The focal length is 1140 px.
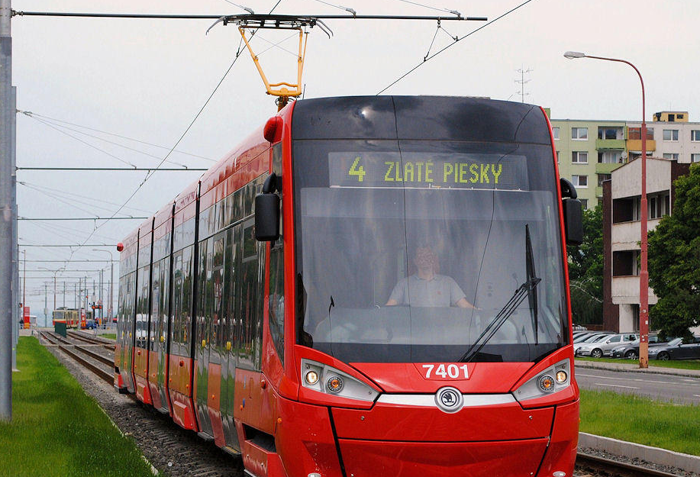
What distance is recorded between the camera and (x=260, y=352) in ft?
29.7

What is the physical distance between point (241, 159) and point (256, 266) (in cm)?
171

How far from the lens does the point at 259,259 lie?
30.8 feet

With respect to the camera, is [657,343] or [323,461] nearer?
[323,461]

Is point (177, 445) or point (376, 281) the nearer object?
point (376, 281)

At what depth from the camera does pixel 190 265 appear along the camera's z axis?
14.0m

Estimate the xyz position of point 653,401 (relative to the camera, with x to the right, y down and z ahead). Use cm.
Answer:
(558, 299, 2092)

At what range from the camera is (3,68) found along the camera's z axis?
17492mm

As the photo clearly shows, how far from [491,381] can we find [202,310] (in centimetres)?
539

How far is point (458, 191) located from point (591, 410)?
36.0 feet

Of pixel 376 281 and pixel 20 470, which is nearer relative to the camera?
pixel 376 281

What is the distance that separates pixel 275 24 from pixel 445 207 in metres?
9.95

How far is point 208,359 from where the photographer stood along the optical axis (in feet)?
39.5

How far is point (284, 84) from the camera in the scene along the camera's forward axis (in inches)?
678

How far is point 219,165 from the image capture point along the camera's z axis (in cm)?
1246

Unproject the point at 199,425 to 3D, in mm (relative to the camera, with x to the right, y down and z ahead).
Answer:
(-1705, 2121, 12975)

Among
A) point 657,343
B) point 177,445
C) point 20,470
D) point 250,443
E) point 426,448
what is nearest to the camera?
point 426,448

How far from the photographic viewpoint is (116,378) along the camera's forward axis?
2552cm

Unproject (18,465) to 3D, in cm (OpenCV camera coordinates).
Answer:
(-341, 233, 1181)

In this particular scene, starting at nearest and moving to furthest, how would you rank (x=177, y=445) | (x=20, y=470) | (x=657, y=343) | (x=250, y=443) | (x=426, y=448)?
(x=426, y=448)
(x=250, y=443)
(x=20, y=470)
(x=177, y=445)
(x=657, y=343)

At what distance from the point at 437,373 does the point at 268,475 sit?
1605 millimetres

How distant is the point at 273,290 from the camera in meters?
8.80

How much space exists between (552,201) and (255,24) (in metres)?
10.1
